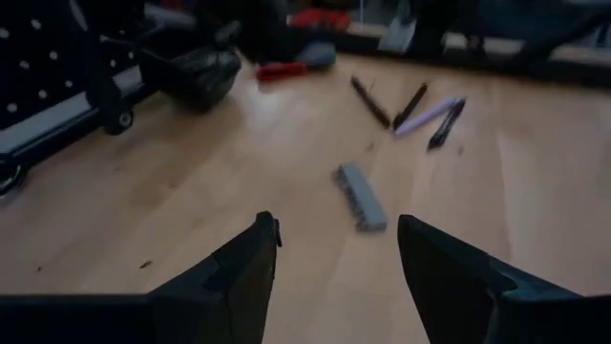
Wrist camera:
How wide does the hand have to open to take the grey bit holder strip? No need to be exact.
1 inch
